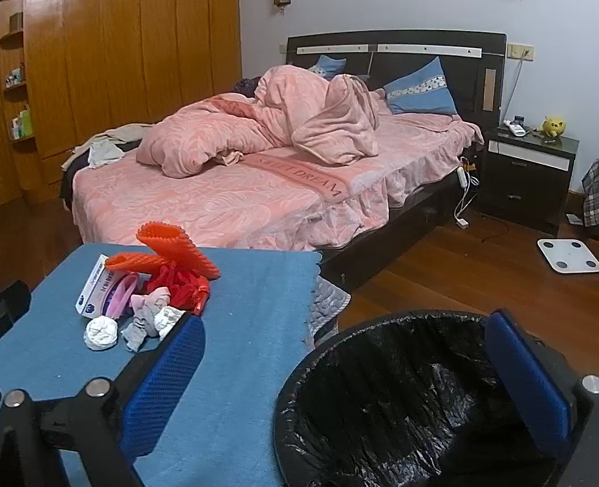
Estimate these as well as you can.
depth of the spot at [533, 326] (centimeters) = 102.6
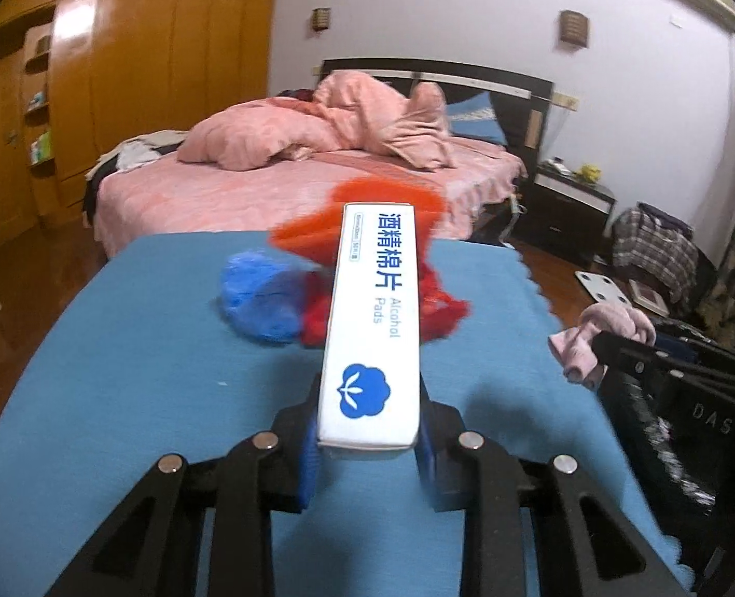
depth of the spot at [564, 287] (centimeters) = 137.5
